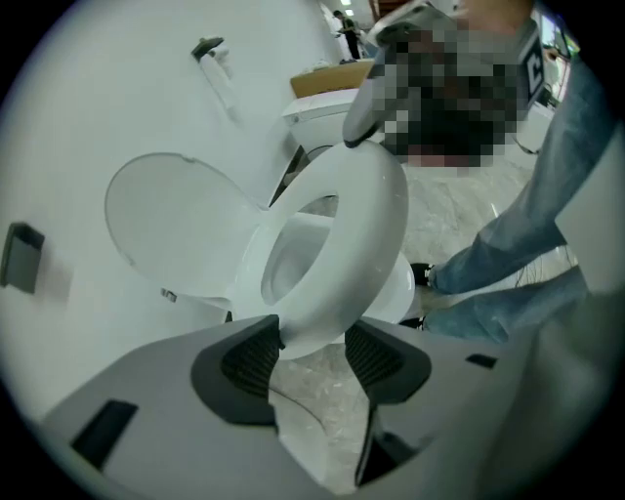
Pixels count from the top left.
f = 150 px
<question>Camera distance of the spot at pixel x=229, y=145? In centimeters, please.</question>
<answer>64.0 cm.</answer>
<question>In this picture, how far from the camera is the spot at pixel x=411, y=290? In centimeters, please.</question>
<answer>28.9 cm.</answer>
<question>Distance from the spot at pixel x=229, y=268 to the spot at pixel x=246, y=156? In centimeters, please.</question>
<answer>71.7 cm.</answer>
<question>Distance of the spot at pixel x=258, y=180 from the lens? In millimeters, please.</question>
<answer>880 mm.</answer>
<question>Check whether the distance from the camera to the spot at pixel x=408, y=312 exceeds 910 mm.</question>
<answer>No.</answer>
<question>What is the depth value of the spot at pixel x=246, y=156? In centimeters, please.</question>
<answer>76.1 cm.</answer>
